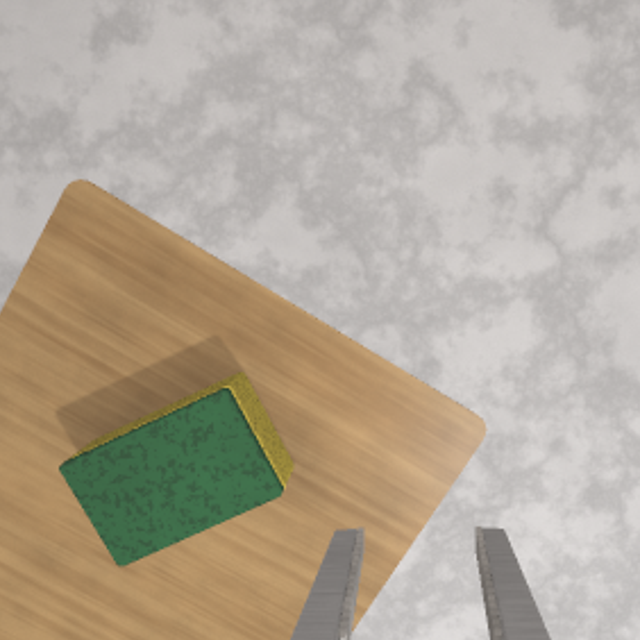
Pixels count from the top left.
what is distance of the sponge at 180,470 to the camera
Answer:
About 346 mm.
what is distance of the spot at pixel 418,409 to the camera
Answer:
About 351 mm.
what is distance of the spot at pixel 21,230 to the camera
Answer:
About 368 mm.
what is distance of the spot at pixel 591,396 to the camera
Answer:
About 331 mm.
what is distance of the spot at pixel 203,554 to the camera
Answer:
About 395 mm.
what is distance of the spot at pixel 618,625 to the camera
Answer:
About 360 mm.
